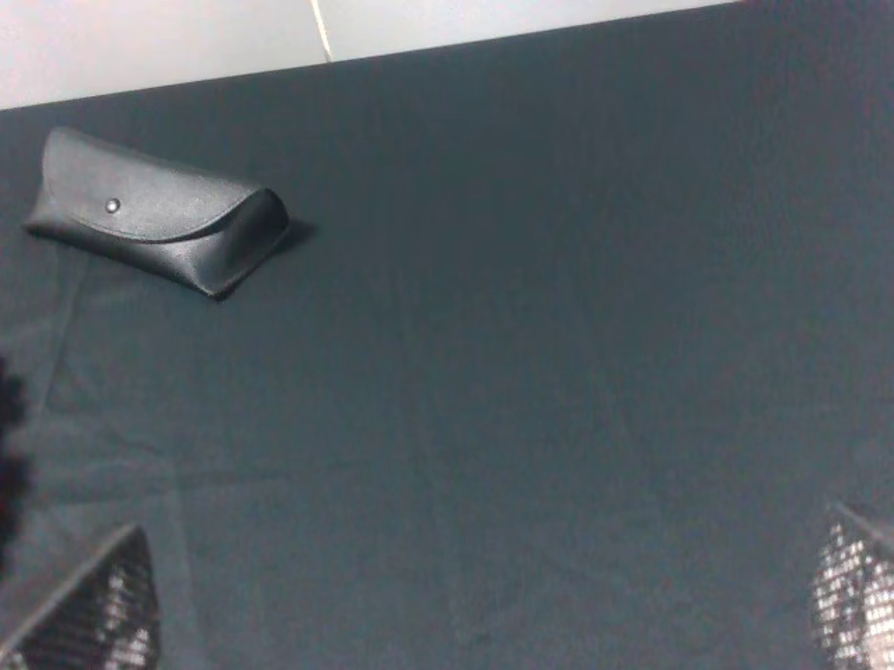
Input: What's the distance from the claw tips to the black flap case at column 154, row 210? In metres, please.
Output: 0.42 m
